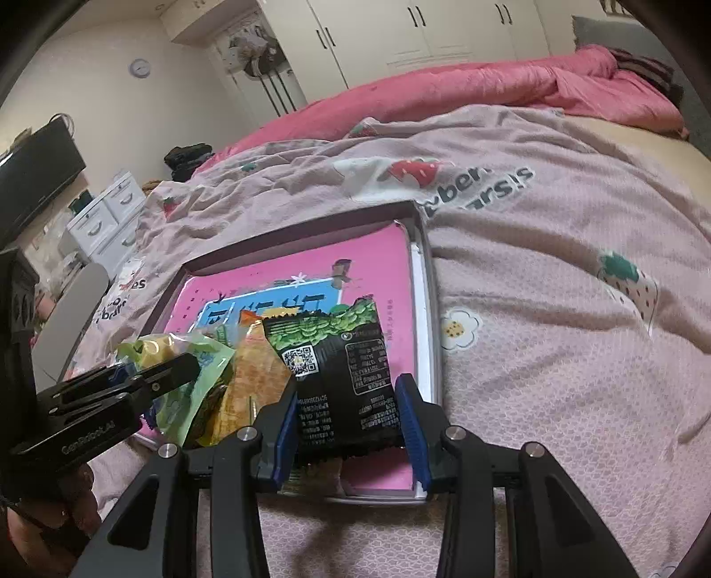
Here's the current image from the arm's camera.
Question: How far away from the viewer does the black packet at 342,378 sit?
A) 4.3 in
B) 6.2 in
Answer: A)

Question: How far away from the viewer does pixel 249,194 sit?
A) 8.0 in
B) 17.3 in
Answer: B)

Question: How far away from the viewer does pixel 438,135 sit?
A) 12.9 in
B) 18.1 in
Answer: A)

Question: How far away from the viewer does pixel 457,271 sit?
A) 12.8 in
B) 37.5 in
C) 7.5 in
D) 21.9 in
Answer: C)

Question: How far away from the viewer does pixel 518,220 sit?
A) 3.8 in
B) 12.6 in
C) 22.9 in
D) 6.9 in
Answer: D)

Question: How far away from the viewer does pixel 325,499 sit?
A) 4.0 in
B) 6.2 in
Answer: A)

